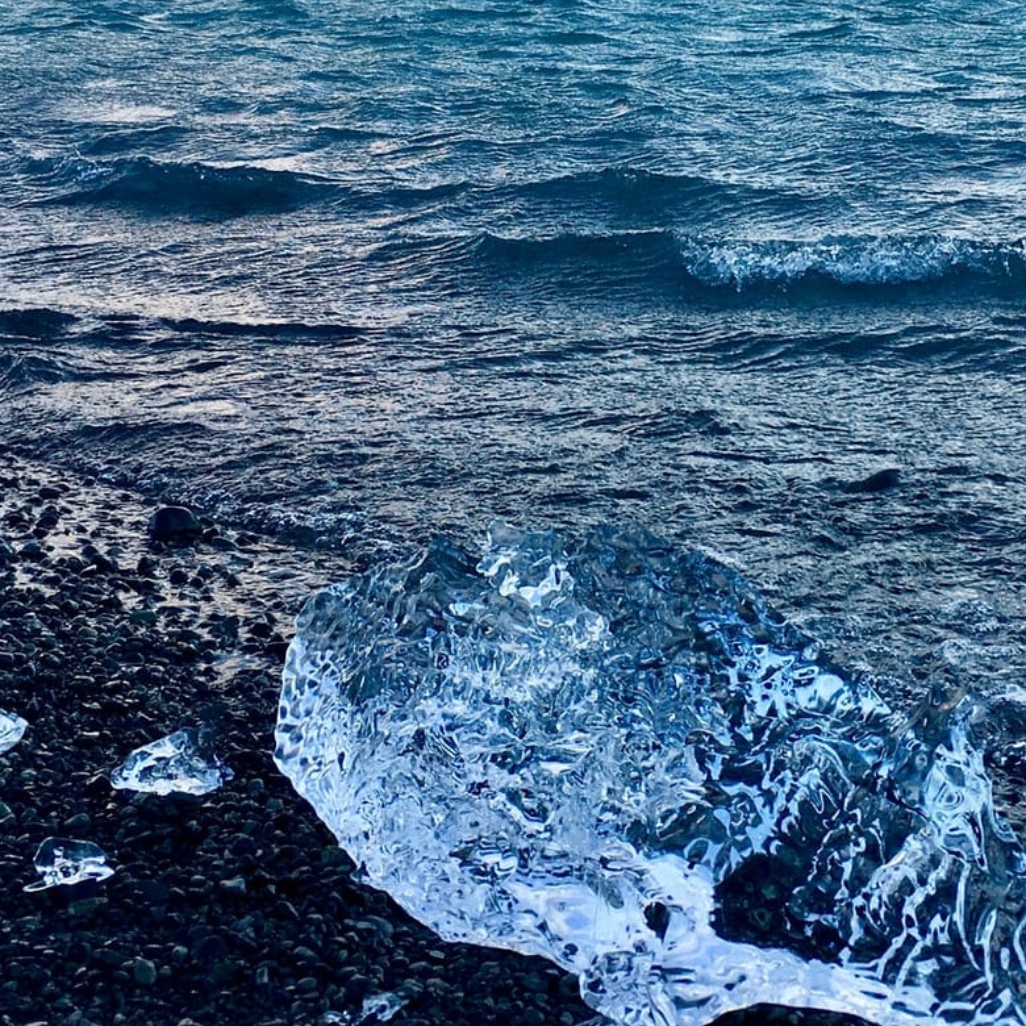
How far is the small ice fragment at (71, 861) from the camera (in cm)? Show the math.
Edge pixels: (28, 885), (114, 872)
True span ≈ 11.2 cm
Span in the image = sqrt((114 - 28)^2 + (885 - 872)^2) = 87 px
Focal length ≈ 1710 px
Distance from the camera = focal length * true span / span in the image = 1710 * 11.2 / 87 = 220.1 cm
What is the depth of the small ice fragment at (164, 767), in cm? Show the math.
Edge pixels: (112, 785), (205, 746)
True span ≈ 14.3 cm
Span in the image = sqrt((205 - 112)^2 + (785 - 746)^2) = 101 px
Distance from the camera = focal length * true span / span in the image = 1710 * 14.3 / 101 = 242.1 cm
